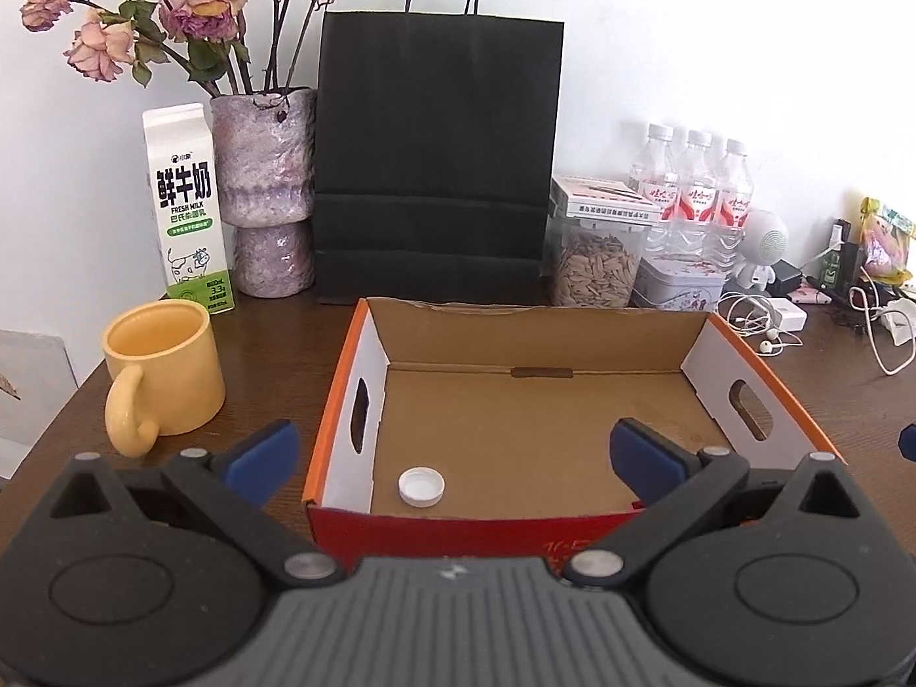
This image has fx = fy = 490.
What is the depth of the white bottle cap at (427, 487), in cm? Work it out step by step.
True size ≈ 3.1 cm
Edges: (398, 487), (444, 487)
Apparent size = 444 - 398 = 46 px
Distance from the camera = focal length · true size / apparent size = 490 · 3.1 / 46 = 33.0 cm
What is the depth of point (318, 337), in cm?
48.7
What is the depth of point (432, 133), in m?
0.489
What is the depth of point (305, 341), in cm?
47.8
